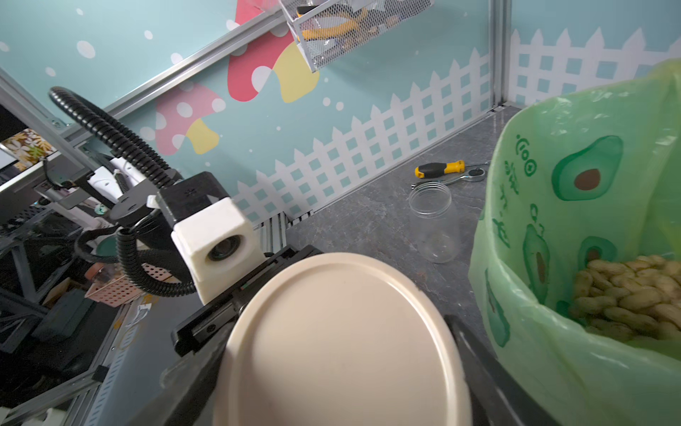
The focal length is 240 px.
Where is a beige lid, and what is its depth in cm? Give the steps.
Position in the image: (341, 351)
Edge pixels: (228, 339), (453, 339)
Size in the image = 453 - 228 = 225 px
Actual size: about 7.7 cm
Distance = focal length * actual size / size in the image = 240 * 7.7 / 225 = 8.2 cm
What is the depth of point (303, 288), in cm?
9.5
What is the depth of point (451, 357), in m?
0.076
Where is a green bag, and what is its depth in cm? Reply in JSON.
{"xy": [585, 176], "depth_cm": 21.8}
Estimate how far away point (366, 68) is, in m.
0.598
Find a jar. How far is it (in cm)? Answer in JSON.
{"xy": [433, 219], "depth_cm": 36.3}
